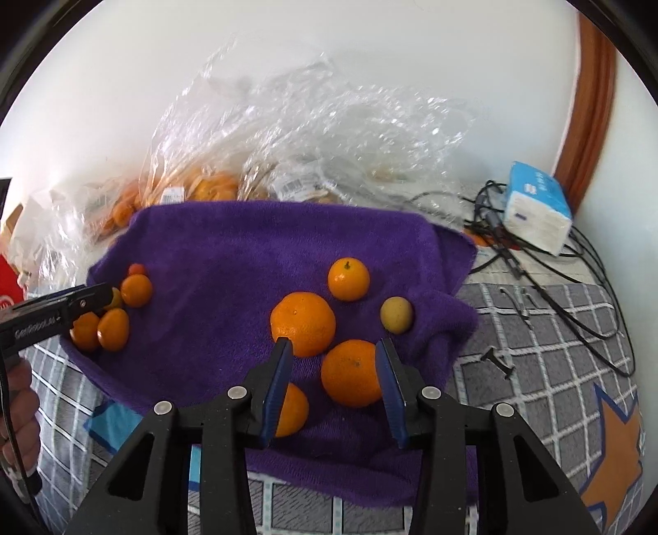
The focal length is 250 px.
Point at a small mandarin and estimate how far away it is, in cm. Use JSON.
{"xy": [348, 279], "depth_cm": 17.6}
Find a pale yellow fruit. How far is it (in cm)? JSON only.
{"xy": [395, 315], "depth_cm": 16.5}
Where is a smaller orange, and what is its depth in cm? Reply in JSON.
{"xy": [293, 409], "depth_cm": 12.2}
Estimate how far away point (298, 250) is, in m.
0.229
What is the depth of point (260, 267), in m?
0.219
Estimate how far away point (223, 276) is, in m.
0.214
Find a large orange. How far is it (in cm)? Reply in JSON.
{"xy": [353, 372], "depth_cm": 13.1}
